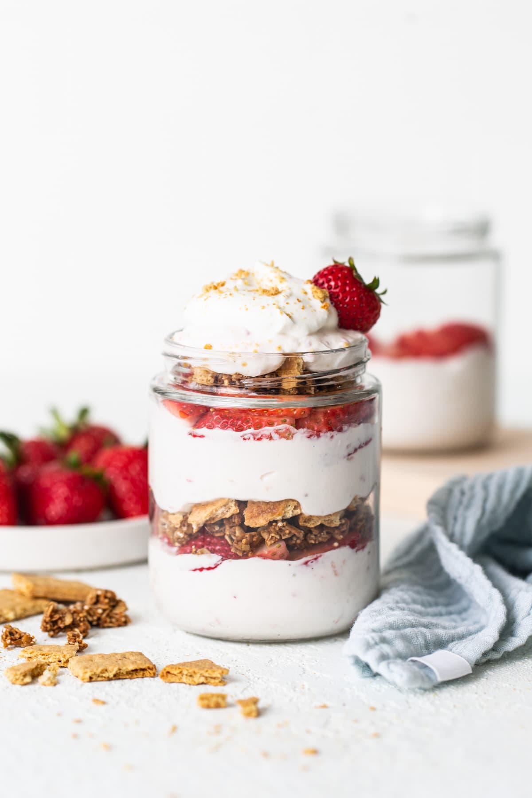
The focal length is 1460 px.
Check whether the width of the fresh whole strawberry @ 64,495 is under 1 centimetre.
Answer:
Nope
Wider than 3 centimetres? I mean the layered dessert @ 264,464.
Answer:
Yep
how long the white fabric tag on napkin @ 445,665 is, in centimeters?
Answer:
2.1
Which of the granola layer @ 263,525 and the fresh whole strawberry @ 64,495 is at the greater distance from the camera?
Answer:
fresh whole strawberry
